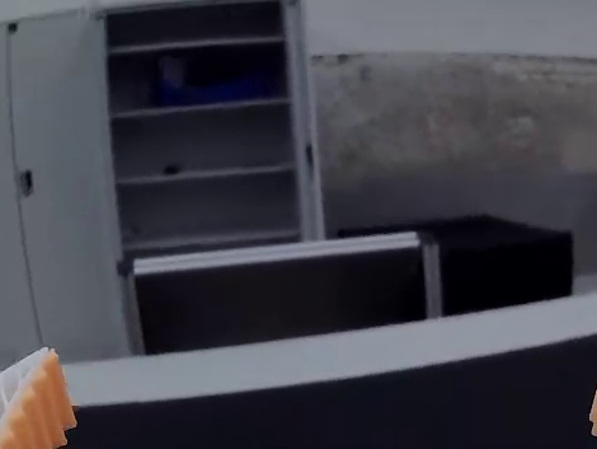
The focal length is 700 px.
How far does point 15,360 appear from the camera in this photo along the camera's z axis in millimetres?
3419

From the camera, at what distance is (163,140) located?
3715 mm

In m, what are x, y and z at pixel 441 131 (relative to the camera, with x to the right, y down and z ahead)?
(0.865, -0.570, 4.176)

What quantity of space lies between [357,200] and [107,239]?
1533 millimetres

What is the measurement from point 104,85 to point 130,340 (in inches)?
74.70

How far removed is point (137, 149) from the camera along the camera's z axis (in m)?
3.693

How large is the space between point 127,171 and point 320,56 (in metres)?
1.284

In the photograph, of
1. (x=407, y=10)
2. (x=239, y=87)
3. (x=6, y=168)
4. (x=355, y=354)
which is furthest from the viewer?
(x=407, y=10)

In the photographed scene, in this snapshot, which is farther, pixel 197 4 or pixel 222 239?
pixel 222 239

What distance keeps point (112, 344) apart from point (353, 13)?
229.5cm

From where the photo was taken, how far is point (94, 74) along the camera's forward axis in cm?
324.4

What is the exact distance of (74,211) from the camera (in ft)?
11.059

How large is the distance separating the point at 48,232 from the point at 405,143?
2139 millimetres

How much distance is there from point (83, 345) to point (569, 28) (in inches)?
142.40

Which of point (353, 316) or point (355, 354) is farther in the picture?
point (353, 316)

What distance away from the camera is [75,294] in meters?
3.430

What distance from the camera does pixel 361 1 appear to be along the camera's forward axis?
392.4 centimetres

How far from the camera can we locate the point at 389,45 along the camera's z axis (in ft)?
13.128

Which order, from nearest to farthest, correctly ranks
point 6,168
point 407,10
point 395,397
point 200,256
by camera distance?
point 395,397, point 200,256, point 6,168, point 407,10

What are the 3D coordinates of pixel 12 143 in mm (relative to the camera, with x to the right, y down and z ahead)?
(-1473, -428, 3267)

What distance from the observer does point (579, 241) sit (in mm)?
4475

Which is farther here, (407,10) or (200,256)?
(407,10)

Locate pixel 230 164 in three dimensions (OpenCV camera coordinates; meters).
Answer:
(-0.372, -0.326, 3.799)
